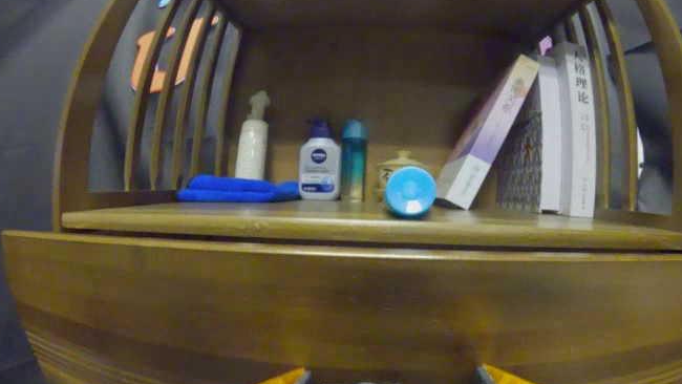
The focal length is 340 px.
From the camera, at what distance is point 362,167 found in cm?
51.9

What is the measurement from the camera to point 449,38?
1.723ft

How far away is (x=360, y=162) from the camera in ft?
1.69

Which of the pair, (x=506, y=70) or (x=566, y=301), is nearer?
(x=566, y=301)

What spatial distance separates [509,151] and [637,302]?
0.39 metres

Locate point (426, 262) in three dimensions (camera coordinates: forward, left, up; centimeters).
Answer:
(12.6, -3.3, -3.2)

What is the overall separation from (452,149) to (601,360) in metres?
0.44

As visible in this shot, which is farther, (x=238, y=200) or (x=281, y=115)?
(x=281, y=115)

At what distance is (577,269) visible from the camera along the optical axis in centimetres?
11.8

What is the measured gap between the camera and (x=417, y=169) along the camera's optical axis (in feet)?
0.65

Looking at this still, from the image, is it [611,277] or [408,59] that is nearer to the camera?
[611,277]

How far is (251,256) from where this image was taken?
13.5 centimetres

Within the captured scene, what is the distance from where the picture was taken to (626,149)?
25.8 centimetres

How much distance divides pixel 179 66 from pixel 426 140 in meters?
0.41

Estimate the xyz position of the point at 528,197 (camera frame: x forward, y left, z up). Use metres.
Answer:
(0.381, -0.234, -0.002)

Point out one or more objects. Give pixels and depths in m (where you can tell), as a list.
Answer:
- teal bottle (355, 158): 0.514 m
- countertop (554, 229)
- white spray bottle (252, 140): 0.510 m
- round blue lid (408, 191): 0.197 m
- folded blue cloth (233, 189): 0.410 m

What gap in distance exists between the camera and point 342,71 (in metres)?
0.55

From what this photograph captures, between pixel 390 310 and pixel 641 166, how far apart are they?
101.3cm
